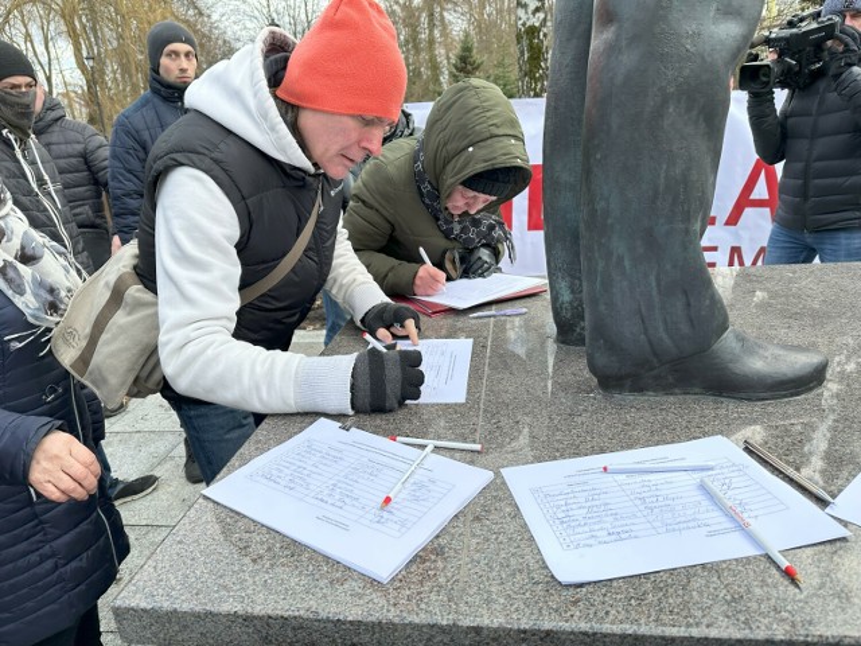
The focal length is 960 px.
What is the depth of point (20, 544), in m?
1.44
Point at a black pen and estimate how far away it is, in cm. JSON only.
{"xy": [789, 471], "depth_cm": 125.4}
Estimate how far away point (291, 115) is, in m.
1.54
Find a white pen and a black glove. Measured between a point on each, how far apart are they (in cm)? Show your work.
White pen: at (657, 467), depth ≈ 128.1 cm
Black glove: at (385, 380), depth ≈ 145.6 cm
Offset across the image ≈ 38.7 cm
Depth offset = 145.6 - 128.1 = 17.5 cm
Distance = √(offset across the image² + depth offset²) = √(38.7² + 17.5²) = 42.5 cm
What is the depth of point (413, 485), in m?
1.29
